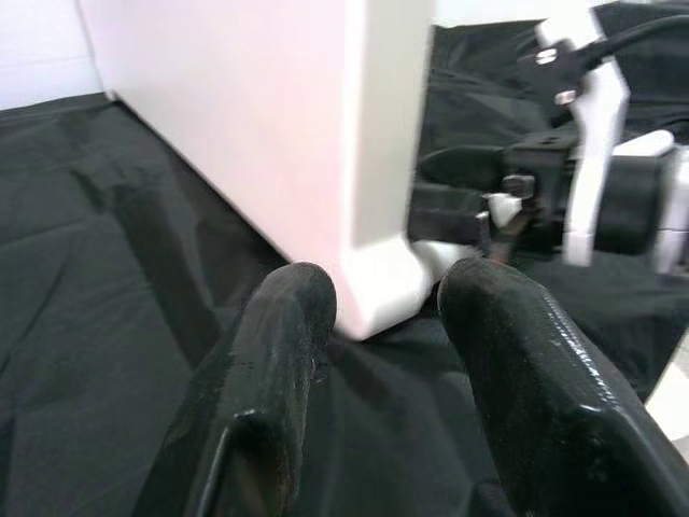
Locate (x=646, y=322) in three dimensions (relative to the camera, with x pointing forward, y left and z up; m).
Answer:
(0.242, -0.162, -0.037)

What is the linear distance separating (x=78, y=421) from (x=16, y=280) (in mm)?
110

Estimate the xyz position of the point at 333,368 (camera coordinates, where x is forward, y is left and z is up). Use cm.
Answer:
(20.5, 0.8, -5.2)

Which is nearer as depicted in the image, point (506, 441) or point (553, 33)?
point (506, 441)

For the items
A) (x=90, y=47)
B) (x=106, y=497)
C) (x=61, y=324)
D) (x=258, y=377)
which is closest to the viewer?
(x=258, y=377)

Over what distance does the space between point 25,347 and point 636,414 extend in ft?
0.789

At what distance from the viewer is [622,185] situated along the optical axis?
0.590 ft

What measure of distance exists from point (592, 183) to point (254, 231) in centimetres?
19.0

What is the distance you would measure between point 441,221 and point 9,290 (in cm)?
23.1

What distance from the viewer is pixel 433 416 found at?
18.4cm

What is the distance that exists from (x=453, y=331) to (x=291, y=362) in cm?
4.0

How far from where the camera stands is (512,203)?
0.675 ft

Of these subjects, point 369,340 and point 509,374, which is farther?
point 369,340

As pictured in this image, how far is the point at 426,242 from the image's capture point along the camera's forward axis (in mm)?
228

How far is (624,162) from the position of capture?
18.1cm

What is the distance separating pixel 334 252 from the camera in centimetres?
20.8

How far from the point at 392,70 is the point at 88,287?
0.195 metres

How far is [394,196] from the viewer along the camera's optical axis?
19.3 centimetres

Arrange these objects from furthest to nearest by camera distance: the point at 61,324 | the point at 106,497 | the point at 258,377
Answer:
the point at 61,324 → the point at 106,497 → the point at 258,377

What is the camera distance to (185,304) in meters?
0.229

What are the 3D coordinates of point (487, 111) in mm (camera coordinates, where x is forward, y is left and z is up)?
(452, -139, 148)

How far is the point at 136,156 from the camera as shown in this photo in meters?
0.363

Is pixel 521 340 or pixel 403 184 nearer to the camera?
pixel 521 340
